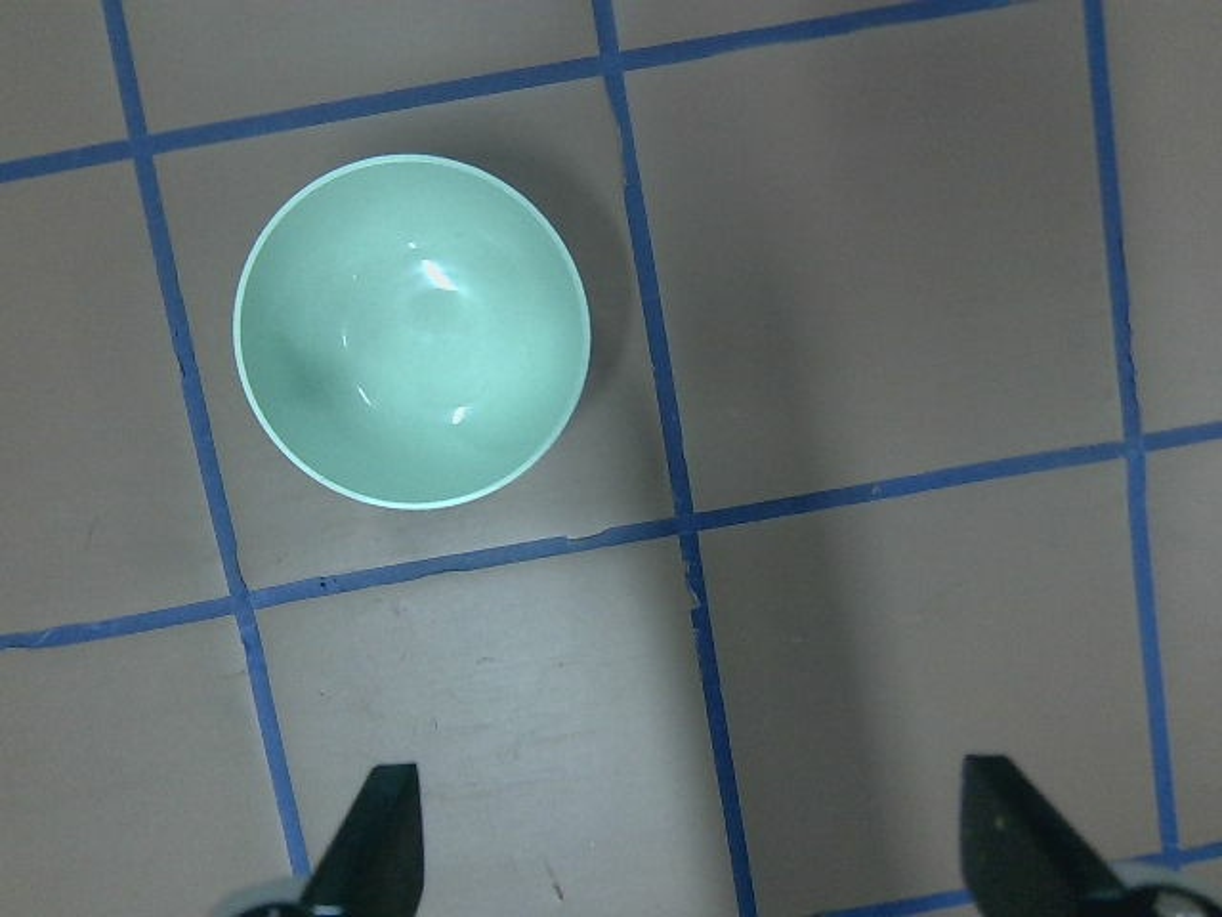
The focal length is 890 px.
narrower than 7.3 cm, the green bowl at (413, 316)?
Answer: no
